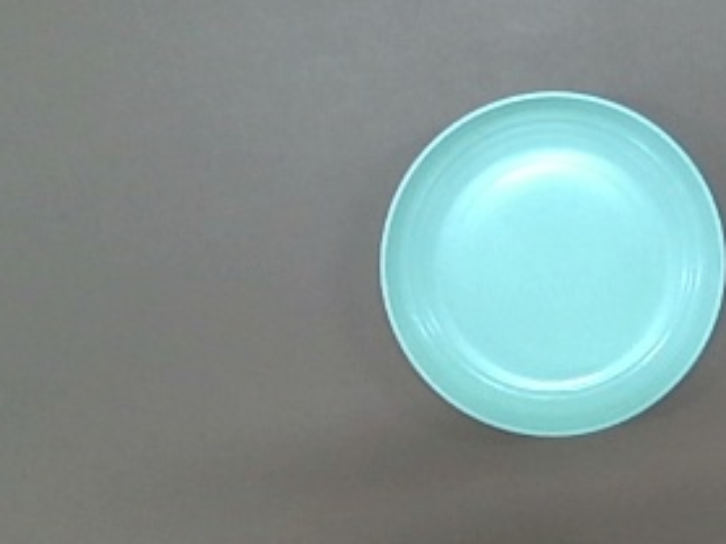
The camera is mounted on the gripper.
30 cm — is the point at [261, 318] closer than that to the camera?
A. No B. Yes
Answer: A
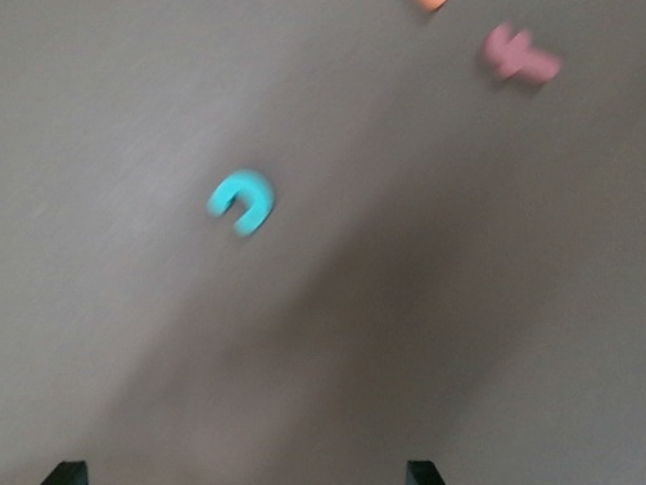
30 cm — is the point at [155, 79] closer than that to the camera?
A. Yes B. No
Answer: A
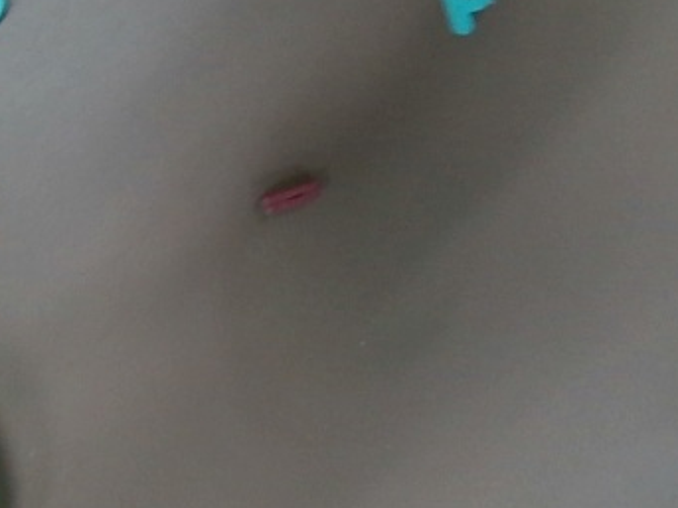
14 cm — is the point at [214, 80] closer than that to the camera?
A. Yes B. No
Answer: B
